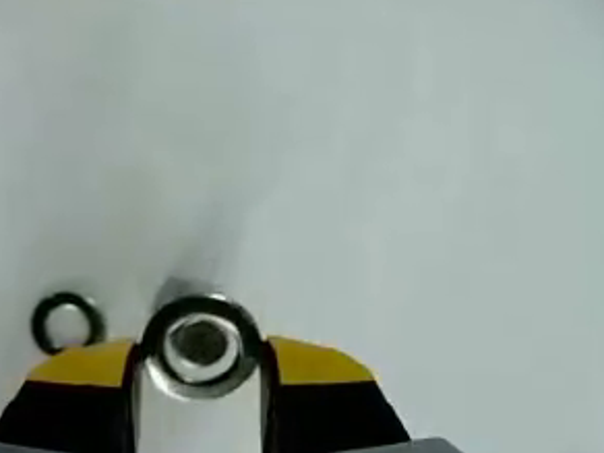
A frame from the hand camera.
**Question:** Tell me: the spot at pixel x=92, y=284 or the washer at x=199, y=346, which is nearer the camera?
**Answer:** the washer at x=199, y=346

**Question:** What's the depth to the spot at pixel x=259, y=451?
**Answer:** about 20.9 centimeters

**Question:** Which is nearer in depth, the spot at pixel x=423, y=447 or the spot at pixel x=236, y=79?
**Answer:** the spot at pixel x=423, y=447

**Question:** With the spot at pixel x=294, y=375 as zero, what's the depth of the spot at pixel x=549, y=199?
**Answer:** about 18.5 centimeters

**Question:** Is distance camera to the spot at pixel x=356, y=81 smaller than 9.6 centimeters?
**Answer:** no

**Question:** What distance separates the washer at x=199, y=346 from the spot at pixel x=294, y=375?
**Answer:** about 4.8 centimeters

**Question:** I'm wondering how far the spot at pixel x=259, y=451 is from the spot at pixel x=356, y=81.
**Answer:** about 20.2 centimeters

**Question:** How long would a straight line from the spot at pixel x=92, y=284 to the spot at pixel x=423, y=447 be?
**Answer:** about 16.5 centimeters

